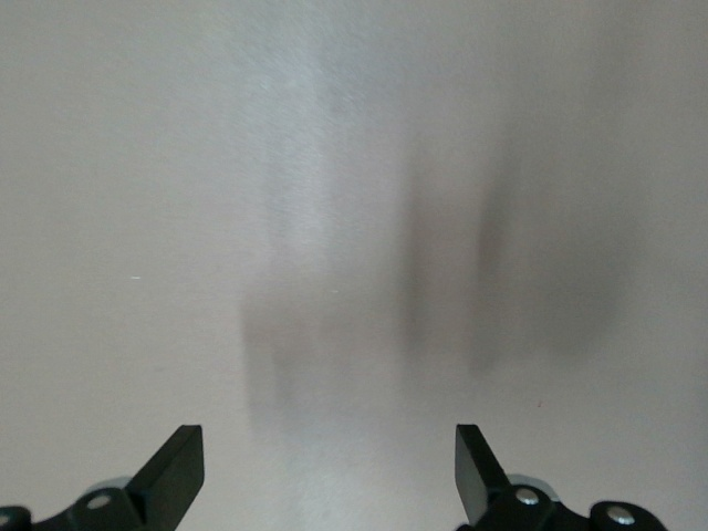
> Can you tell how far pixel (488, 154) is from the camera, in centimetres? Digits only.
17.6
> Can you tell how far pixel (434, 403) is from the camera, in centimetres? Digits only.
20.3
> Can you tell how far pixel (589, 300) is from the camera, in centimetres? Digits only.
18.6
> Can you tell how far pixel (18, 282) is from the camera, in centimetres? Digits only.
20.4
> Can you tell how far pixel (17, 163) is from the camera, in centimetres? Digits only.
19.1
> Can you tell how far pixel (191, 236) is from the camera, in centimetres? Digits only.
19.3
